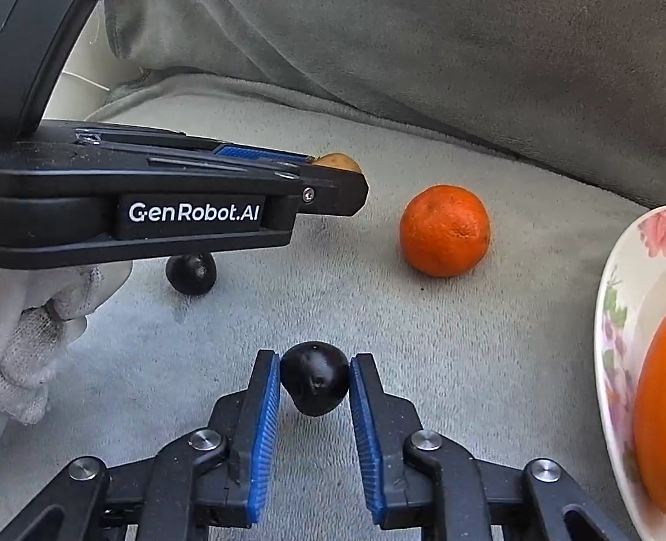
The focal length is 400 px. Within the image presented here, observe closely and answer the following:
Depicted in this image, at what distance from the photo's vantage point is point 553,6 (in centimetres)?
13.1

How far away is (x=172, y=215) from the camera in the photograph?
7.5 centimetres

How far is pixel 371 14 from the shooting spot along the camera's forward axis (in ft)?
0.63

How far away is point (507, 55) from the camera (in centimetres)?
16.9

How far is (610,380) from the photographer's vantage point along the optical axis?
104 mm

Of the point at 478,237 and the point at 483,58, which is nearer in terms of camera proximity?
the point at 478,237

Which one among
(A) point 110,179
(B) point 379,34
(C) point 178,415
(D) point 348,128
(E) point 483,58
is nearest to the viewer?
(A) point 110,179

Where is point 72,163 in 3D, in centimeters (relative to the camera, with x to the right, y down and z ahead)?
(-4.8, -2.0, 6.1)

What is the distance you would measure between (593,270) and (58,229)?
0.20 m

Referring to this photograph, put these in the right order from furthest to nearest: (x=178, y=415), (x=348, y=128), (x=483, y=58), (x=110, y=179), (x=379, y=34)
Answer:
(x=348, y=128) > (x=379, y=34) > (x=483, y=58) > (x=178, y=415) > (x=110, y=179)

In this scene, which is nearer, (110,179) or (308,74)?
(110,179)

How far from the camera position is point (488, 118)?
208 millimetres

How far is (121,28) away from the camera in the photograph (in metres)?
0.29

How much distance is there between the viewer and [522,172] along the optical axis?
0.689 ft

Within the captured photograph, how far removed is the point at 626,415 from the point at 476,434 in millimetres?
55

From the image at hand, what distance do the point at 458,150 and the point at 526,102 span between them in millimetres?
55

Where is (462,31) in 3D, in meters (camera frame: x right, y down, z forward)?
(0.068, -0.122, 0.171)

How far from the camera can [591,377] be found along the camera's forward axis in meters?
0.13

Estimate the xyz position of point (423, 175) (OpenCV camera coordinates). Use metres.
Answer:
(0.052, -0.053, 0.217)

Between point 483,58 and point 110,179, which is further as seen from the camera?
point 483,58

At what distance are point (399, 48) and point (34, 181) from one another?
0.679 ft

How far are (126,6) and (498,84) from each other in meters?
0.33

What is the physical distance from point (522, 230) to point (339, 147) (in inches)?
4.86
